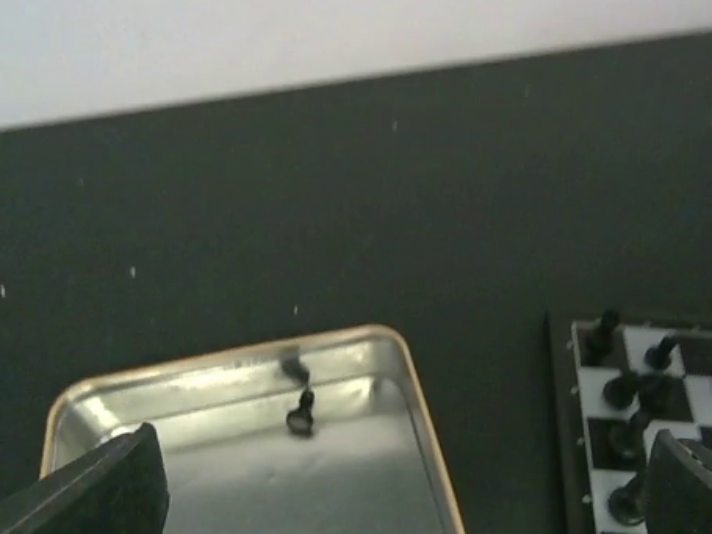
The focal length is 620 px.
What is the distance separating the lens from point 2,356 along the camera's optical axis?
1.313 ft

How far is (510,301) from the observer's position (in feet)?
1.35

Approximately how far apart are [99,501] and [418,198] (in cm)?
41.8

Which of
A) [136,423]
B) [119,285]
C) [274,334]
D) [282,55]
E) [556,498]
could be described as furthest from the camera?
[282,55]

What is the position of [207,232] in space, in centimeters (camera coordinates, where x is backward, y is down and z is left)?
(-46.4, -2.6, 10.9)

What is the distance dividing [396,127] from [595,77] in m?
0.21

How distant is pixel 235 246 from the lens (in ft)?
1.49

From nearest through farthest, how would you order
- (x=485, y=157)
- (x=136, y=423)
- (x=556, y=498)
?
1. (x=556, y=498)
2. (x=136, y=423)
3. (x=485, y=157)

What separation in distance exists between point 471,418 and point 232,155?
0.978 ft

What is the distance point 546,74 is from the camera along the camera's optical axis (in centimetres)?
59.1

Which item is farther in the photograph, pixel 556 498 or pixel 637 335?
pixel 637 335

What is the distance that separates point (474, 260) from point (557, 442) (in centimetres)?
14.2

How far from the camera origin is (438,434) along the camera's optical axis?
0.35 m

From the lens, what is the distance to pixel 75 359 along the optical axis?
0.40m

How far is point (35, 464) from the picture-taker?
35.3 centimetres

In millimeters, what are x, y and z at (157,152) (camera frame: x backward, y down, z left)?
(-527, -96, 166)

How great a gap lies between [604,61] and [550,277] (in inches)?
12.03

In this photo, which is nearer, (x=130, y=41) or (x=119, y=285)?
(x=119, y=285)

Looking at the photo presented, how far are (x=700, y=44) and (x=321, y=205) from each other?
1.521 feet

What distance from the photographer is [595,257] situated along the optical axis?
43.5 cm

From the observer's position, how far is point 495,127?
53.6cm

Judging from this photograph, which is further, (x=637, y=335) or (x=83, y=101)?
(x=83, y=101)

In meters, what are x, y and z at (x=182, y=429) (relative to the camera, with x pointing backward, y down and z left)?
(-0.359, 0.093, 0.098)
